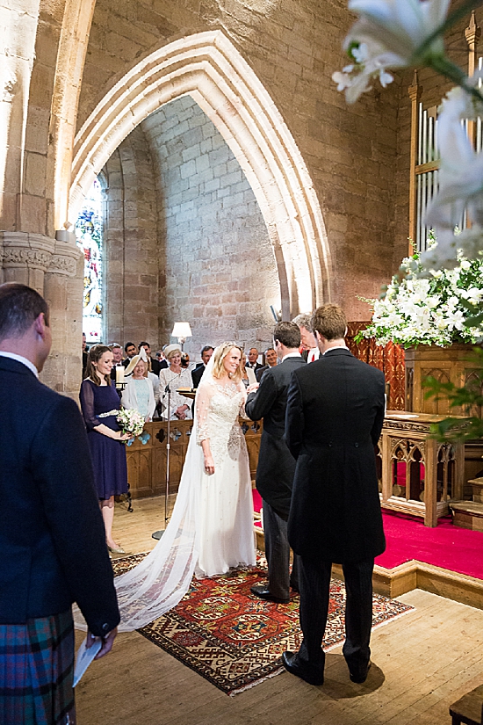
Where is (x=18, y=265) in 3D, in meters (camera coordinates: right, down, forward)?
(-1.74, -0.75, 4.53)

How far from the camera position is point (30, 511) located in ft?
4.62

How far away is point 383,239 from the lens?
372 inches

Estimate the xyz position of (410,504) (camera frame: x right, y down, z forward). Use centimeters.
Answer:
(137, 115, 471)

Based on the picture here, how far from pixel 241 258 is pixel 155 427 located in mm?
5563

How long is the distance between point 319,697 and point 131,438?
8.20 feet

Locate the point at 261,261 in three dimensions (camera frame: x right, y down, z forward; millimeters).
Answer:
(358, -1828, 10523)

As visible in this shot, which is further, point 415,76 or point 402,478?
point 415,76

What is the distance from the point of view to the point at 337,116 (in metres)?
8.54

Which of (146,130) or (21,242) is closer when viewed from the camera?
(21,242)

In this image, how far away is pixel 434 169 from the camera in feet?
21.8

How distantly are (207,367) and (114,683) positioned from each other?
6.59 feet

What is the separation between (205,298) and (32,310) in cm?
1025

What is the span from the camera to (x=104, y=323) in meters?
12.3

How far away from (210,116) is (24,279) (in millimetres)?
4463

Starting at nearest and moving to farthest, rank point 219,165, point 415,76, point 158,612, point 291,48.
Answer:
point 158,612
point 415,76
point 291,48
point 219,165

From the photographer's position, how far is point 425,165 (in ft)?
22.3

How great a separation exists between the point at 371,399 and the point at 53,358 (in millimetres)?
3182

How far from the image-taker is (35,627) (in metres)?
1.39

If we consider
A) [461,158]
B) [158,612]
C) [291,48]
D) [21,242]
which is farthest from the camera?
[291,48]

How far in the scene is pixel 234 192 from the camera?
1092 centimetres

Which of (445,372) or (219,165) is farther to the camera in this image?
(219,165)

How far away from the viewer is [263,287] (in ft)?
34.3
